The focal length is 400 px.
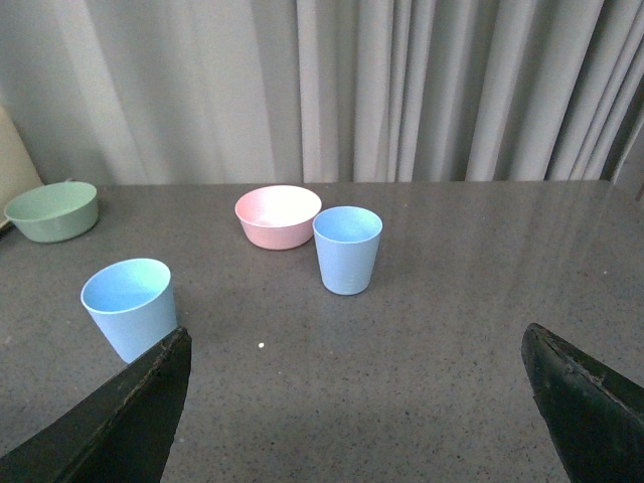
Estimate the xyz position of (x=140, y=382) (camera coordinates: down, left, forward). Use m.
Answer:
(0.026, 0.035, 0.076)

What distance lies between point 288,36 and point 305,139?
0.159 meters

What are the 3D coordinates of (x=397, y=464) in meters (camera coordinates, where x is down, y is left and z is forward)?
(0.165, -0.057, 0.301)

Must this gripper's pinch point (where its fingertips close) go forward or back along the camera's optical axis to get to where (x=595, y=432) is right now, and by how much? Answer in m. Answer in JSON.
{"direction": "back", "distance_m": 0.024}

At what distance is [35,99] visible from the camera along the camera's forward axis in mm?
655

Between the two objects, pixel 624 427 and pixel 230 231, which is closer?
pixel 624 427

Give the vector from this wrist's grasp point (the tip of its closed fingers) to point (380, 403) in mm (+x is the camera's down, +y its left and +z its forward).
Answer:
(113, -43, 245)

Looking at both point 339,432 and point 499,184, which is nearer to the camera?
point 339,432

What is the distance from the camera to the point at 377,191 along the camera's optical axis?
0.691 metres

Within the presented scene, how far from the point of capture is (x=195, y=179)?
74.6 centimetres

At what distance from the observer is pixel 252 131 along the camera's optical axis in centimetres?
67.3

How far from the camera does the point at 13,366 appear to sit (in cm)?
38.4

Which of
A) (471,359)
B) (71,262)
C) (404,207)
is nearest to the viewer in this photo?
(471,359)

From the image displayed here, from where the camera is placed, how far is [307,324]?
425mm

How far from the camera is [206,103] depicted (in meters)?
0.656

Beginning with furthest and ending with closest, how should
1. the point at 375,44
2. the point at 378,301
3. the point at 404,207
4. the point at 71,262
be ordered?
the point at 404,207 → the point at 375,44 → the point at 71,262 → the point at 378,301

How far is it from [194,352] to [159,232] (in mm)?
252

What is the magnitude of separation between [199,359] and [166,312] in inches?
2.25

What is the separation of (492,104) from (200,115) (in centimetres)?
48.0

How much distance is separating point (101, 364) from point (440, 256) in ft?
1.341

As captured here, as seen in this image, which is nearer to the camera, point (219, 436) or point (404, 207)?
point (219, 436)

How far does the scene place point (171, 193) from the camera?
69.0cm

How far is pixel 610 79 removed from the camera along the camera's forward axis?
59.6 centimetres

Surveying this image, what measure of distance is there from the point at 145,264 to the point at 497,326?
364mm

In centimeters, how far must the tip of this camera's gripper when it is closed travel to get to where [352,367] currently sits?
29.3

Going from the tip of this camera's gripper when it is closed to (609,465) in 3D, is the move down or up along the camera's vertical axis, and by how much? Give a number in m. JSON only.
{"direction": "down", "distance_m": 0.018}

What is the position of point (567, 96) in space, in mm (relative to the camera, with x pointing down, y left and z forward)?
(-233, -380, 616)
